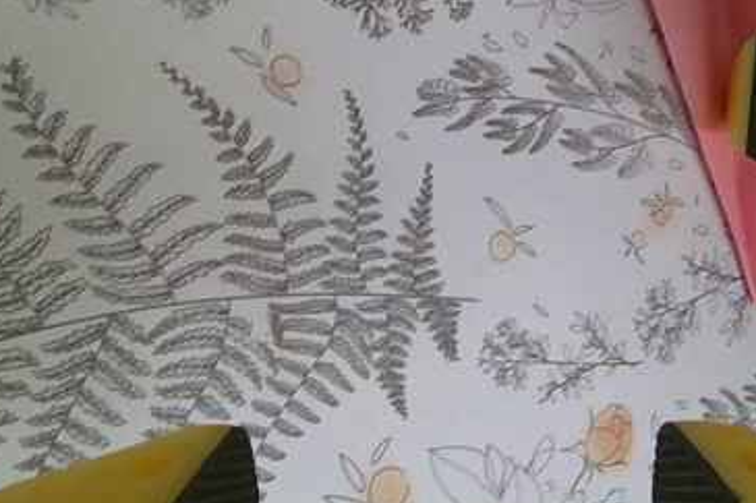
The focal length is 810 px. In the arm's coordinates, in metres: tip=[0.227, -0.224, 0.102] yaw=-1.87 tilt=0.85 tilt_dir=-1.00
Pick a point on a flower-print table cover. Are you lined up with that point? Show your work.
Flower-print table cover: at (218, 77)
Spot straight below the gripper: (198, 390)
Offset right in the image ≈ 0.001 m
Offset up in the image ≈ 0.066 m
Image right, in the arm's axes = (cos(yaw), sin(yaw)) = (cos(-1.87), sin(-1.87)) = (-0.295, -0.956)
Image up, in the arm's axes = (-sin(yaw), cos(yaw)) = (0.956, -0.295)
Move = offset right × image right + offset up × image up = 0.001 × (-0.295, -0.956) + 0.066 × (0.956, -0.295) = (0.063, -0.020) m
New position = tip + move = (0.227, -0.224) + (0.063, -0.020) = (0.290, -0.244) m
Distance to move = √(0.063² + (-0.020)²) = 0.066 m
Lined up (within 0.02 m)? 0.066 ≥ 0.02, so no
